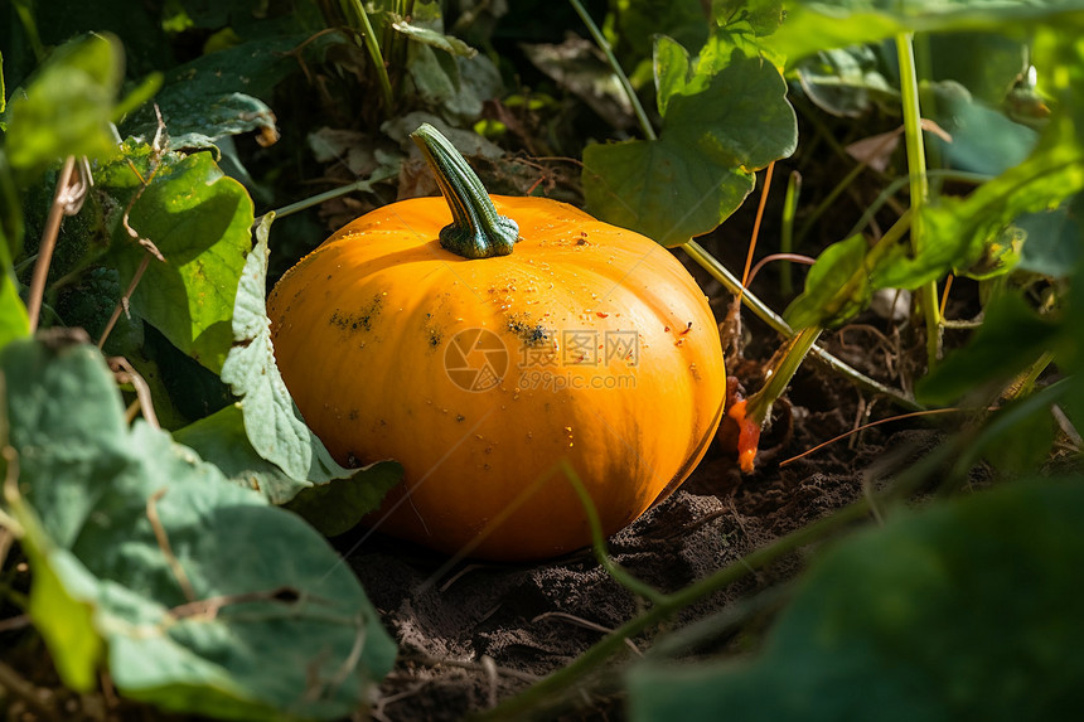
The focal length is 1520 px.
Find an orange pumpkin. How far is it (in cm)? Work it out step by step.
Position in the image: (499, 364)
Endpoints: (272, 292), (711, 432)
Size in pixels = √((711 - 272)² + (432 - 292)²) = 461 px
True size ≈ 24.7 cm
Depth = focal length · true size / size in pixels = 1520 · 24.7 / 461 = 81.4 cm
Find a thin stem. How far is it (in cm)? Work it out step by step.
Position in the image: (919, 187)
Endpoints: (904, 33), (932, 368)
Size in pixels = √((932 - 904)² + (368 - 33)²) = 336 px
True size ≈ 18.5 cm
Depth = focal length · true size / size in pixels = 1520 · 18.5 / 336 = 83.7 cm
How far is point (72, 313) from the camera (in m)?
0.834
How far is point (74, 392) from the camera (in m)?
0.589
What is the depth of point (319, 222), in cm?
104.6
